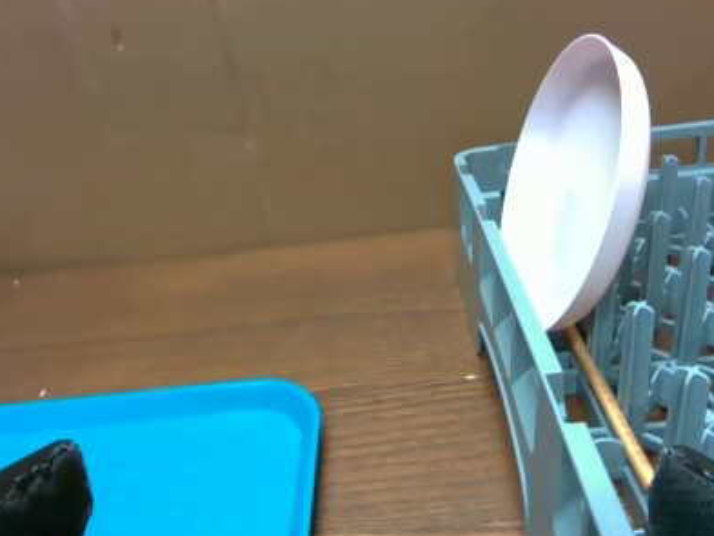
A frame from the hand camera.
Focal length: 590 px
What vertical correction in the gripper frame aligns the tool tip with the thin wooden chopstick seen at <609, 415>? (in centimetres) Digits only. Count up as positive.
-13.1
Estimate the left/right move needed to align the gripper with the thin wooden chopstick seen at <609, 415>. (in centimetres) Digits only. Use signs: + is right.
+12.6
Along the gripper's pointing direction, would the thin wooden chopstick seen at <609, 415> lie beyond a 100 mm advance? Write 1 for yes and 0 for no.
1
